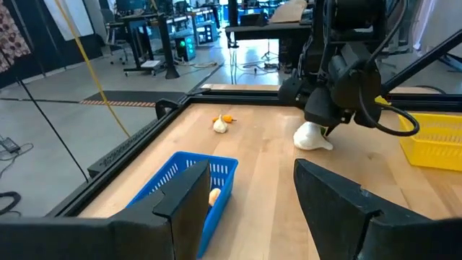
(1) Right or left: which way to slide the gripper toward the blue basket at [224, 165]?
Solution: Easy: left.
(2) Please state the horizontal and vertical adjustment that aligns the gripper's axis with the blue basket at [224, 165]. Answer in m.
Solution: Move the gripper 0.025 m to the left and 0.121 m down.
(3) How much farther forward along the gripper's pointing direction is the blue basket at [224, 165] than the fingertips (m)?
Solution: About 0.237 m.
